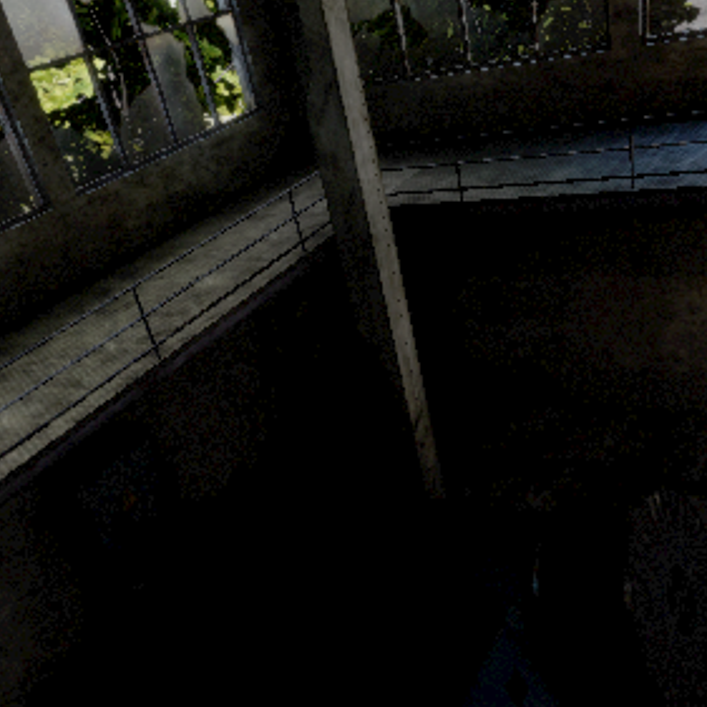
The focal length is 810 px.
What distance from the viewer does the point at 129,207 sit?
9.89 metres

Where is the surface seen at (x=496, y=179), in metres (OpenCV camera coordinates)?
(1.67, -1.94, 9.58)

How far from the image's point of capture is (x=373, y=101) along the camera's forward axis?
11907 mm

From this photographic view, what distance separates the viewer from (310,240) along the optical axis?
907 centimetres

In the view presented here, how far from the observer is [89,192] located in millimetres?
9379

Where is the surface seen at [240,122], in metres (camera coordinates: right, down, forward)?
(-1.56, -3.11, 11.60)

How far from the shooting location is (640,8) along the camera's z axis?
32.1 feet

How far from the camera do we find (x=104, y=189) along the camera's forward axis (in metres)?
9.56

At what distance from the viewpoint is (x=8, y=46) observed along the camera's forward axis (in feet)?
27.9

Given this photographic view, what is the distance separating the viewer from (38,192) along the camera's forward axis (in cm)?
889

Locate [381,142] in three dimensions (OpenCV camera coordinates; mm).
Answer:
(411, -2983, 12140)

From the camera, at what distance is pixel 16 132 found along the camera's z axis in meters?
8.66
